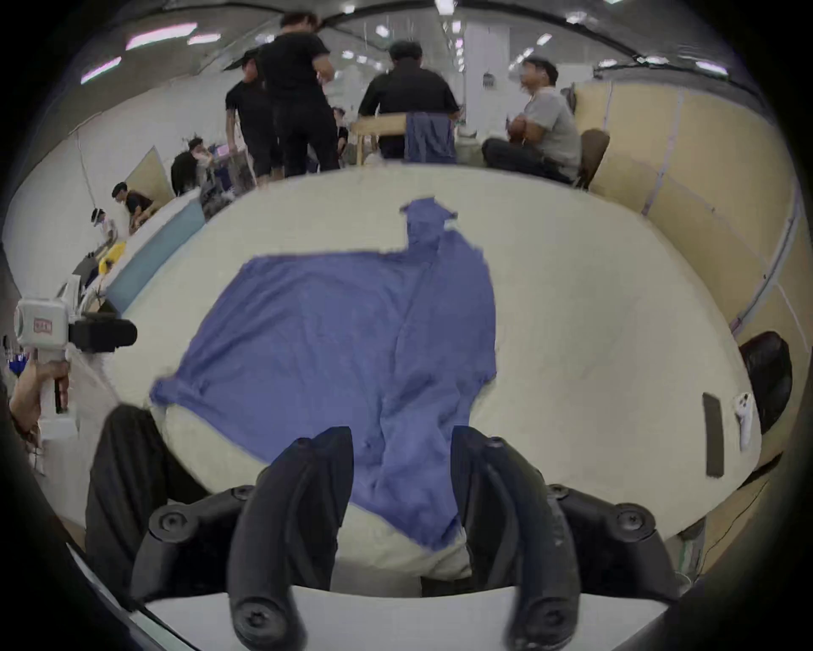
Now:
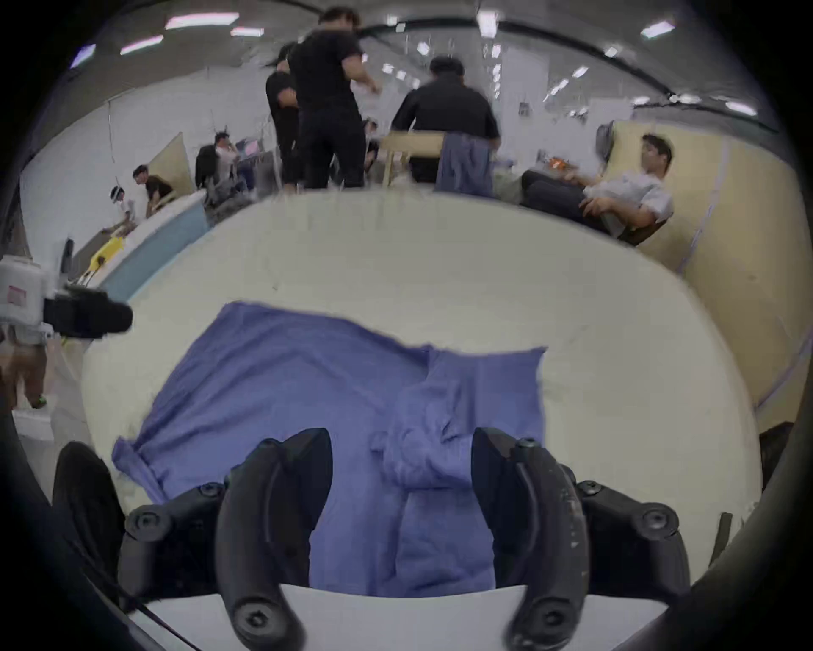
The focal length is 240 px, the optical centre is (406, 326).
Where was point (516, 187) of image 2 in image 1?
[480, 153]
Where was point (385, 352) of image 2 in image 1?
[374, 266]
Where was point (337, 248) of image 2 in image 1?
[328, 214]
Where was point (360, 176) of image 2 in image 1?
[336, 158]
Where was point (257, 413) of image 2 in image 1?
[284, 318]
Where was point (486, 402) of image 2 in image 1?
[447, 280]
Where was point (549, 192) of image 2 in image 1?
[508, 154]
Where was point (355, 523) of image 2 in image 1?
[364, 365]
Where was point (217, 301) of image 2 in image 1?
[235, 265]
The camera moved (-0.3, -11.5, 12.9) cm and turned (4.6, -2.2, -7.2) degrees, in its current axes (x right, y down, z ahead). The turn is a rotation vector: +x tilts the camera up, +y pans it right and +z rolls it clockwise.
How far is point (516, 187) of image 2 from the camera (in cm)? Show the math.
Same point in image 1: (480, 153)
Lens distortion: too large to triangulate
Depth by eye: about 143.7 cm
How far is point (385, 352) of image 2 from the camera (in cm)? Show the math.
Same point in image 1: (374, 266)
Lens distortion: small
With the camera's turn undone = (374, 266) rotated by (-4.6, 2.2, 7.2) degrees = (390, 283)
Disparity in y = 283 - 352 = -69 px
Pixels from centre = 283 - 326 = -43 px
Depth = (focal length * move down - pixels from centre * move ahead) / disparity = (240 * (-11.5) - (-43) * 12.9) / (-69) = (-2760 - (-554.7)) / (-69) = -2205.3 / (-69) = 32.0 cm
